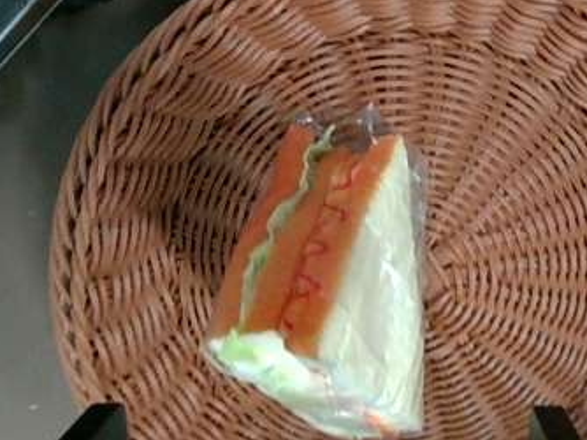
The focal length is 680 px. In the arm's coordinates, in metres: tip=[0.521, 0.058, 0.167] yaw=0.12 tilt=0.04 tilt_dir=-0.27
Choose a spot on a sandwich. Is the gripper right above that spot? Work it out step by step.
Sandwich: pixel (324, 286)
Spot straight below the gripper: (337, 352)
Error right in the image: about -0.004 m
Error up in the image: about 0.017 m
Image right, in the arm's axes = (cos(yaw), sin(yaw)) = (cos(0.12), sin(0.12)) = (0.993, 0.120)
Image up, in the arm's axes = (-sin(yaw), cos(yaw)) = (-0.120, 0.993)
Move = error right * image right + error up * image up = -0.004 * (0.993, 0.120) + 0.017 * (-0.120, 0.993) = (-0.006, 0.016) m
New position = tip + move = (0.521, 0.058) + (-0.006, 0.016) = (0.515, 0.074) m
Distance to move = sqrt((-0.006)^2 + 0.016^2) = 0.017 m
Lined up (within 0.02 m)? 0.017 < 0.02, so yes
